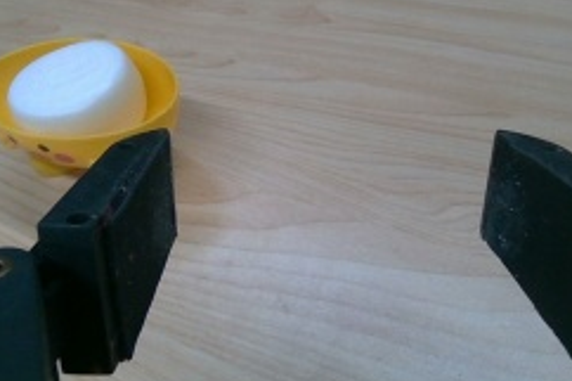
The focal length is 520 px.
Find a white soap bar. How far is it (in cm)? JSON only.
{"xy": [76, 91], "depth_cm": 24.9}
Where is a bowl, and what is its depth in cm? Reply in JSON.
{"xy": [65, 155], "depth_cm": 24.9}
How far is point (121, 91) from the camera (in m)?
0.254
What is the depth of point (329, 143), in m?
0.288
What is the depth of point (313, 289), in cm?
22.9
